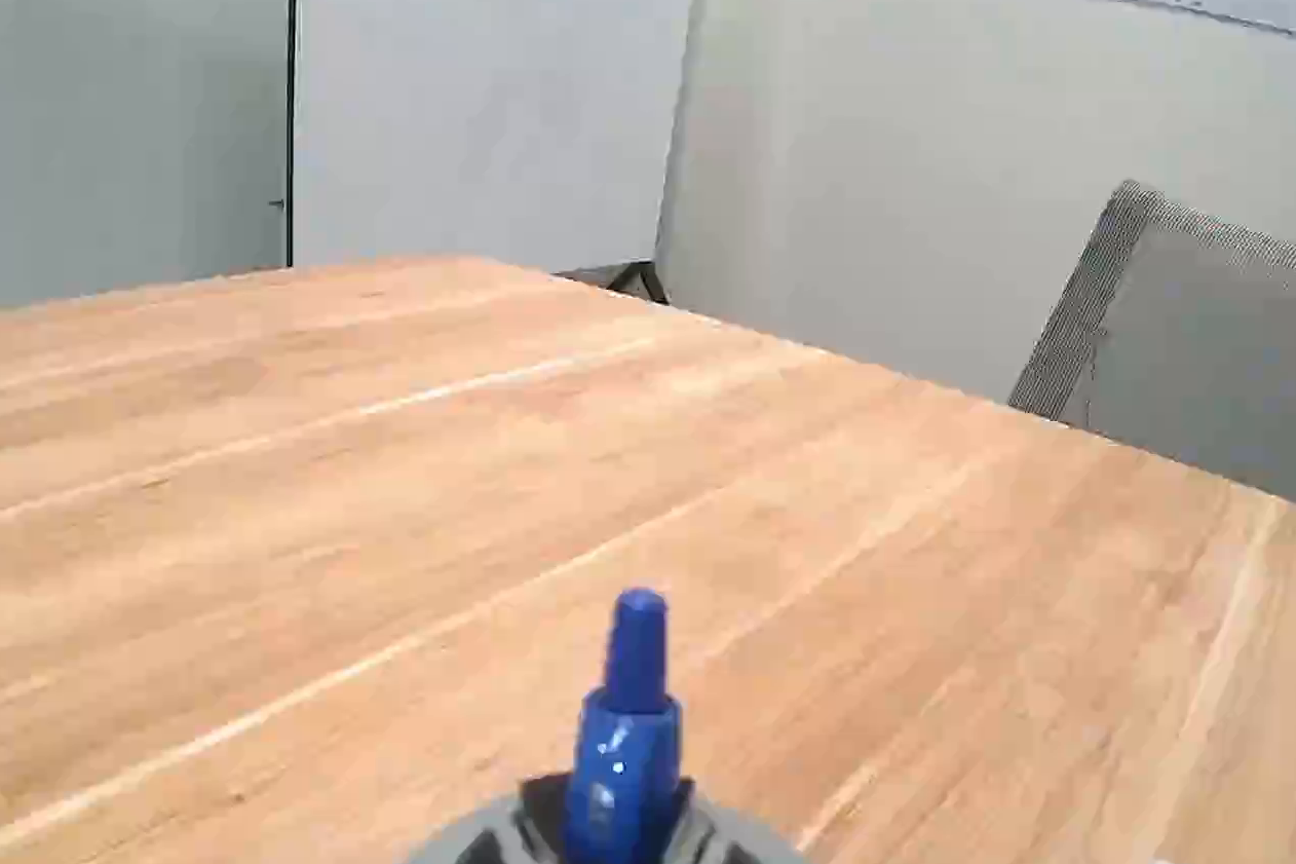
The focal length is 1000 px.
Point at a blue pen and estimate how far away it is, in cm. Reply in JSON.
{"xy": [626, 731], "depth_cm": 11.3}
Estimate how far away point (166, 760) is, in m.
0.318
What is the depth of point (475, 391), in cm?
65.7
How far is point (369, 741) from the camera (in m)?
0.342
